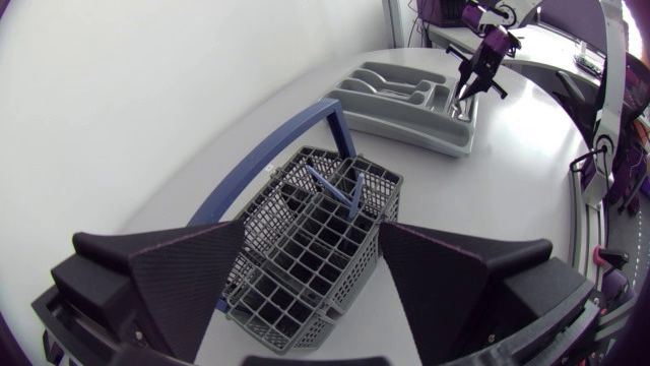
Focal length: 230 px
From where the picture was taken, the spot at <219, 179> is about 50.9 cm away.
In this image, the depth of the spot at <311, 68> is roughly 86.5 cm.
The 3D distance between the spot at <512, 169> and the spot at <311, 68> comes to 77.8 cm.
